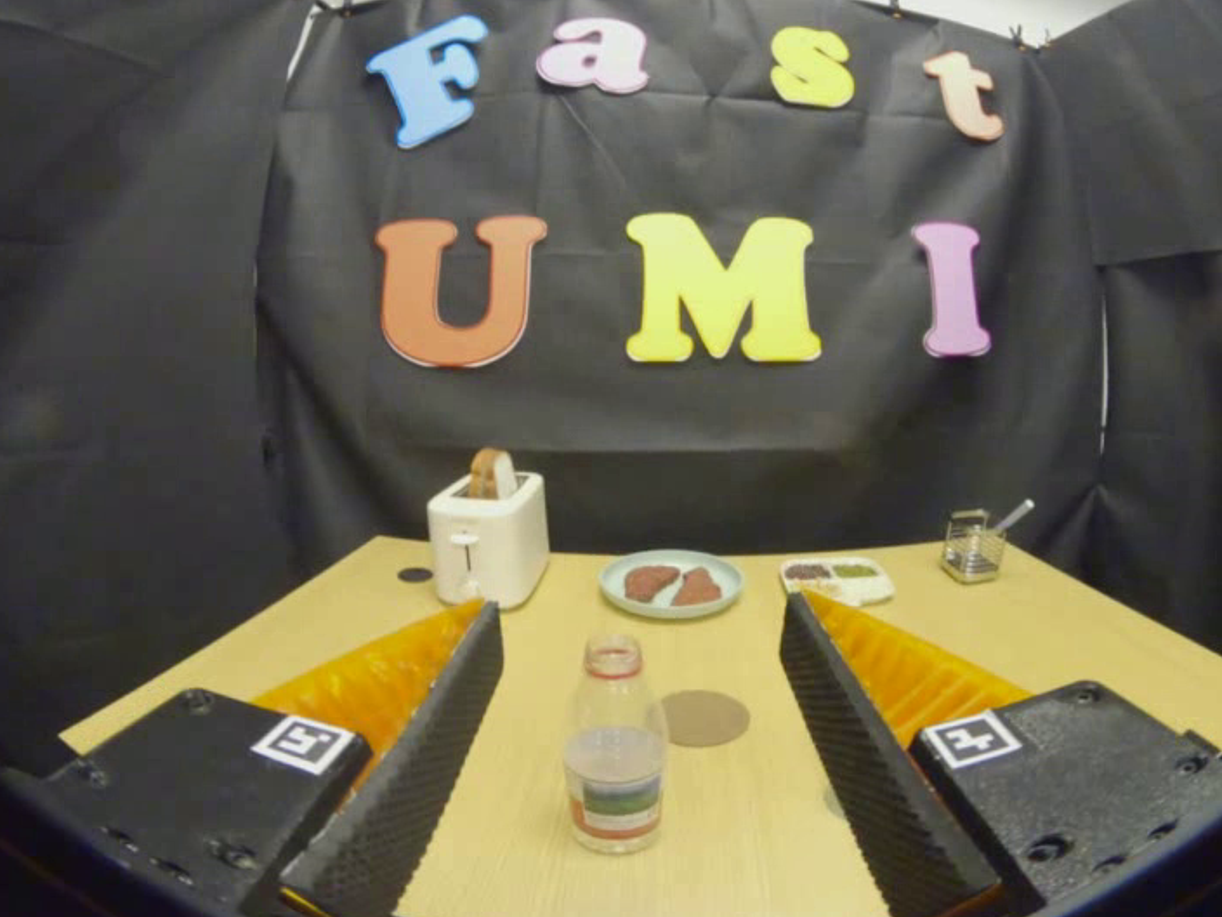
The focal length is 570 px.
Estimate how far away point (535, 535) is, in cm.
77.5
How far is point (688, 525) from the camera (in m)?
0.98
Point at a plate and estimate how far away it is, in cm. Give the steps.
Location: (677, 558)
Edge pixels: (599, 584), (742, 584)
Span in pixels = 742 - 599 = 143 px
Real span ≈ 20.2 cm
Depth = focal length * real span / span in pixels = 570 * 20.2 / 143 = 80.5 cm
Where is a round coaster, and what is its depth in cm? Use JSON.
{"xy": [709, 714], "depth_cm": 44.9}
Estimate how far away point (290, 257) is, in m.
0.93
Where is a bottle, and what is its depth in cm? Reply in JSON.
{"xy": [615, 745], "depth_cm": 24.7}
